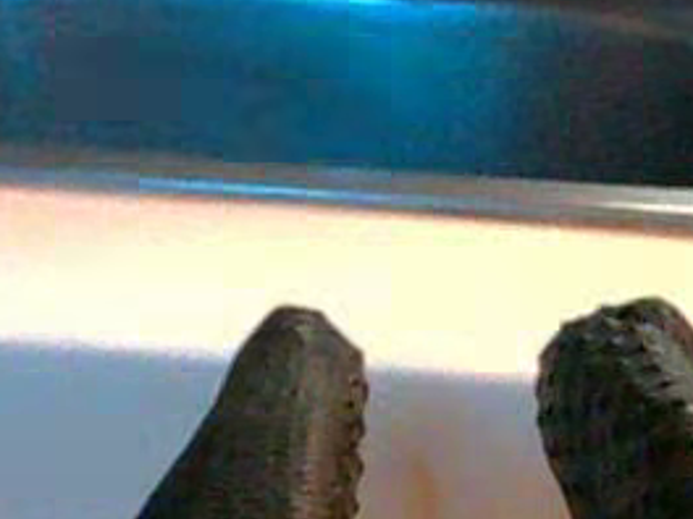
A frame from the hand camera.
What's the range from the camera to the surface at column 607, row 402 (cm)? Answer in a sentence.
Answer: The surface at column 607, row 402 appears at a camera distance of 8.8 centimeters.
For the log: distance between the surface at column 324, row 334 and the surface at column 360, row 35 (cm)? Answer in a sentence.
Answer: Going straight from the surface at column 324, row 334 to the surface at column 360, row 35 covers 46.8 centimeters.
The surface at column 660, row 9 farther than the surface at column 576, row 439 by (cm)? Answer in a sentence.
Answer: The surface at column 660, row 9 is more remote from the camera than the surface at column 576, row 439 by 44.7 centimeters.
Can you measure the surface at column 576, row 439 to the surface at column 274, row 250 (cm)? Answer in a sentence.
Answer: In the real scene, the surface at column 576, row 439 and the surface at column 274, row 250 are separated by 9.2 centimeters, point to point.
How far apart are the surface at column 628, row 336 and the surface at column 607, row 402 in real space, point to point (cm)? Answer in a sentence.
Answer: The Euclidean distance from the surface at column 628, row 336 to the surface at column 607, row 402 measures 0.7 centimeters.
Is the surface at column 324, row 334 in excess of 5.1 centimeters from the lens?
Answer: Yes
What's the camera depth reading for the surface at column 628, row 336 (cm)? Answer in a sentence.
Answer: From where the picture was taken, the surface at column 628, row 336 is about 9.1 centimeters away.
Of the surface at column 360, row 35 and the surface at column 274, row 250, which is a longer way from the camera? Answer in a sentence.
Answer: As for the surface at column 360, row 35 and the surface at column 274, row 250, the farther away is the surface at column 360, row 35.
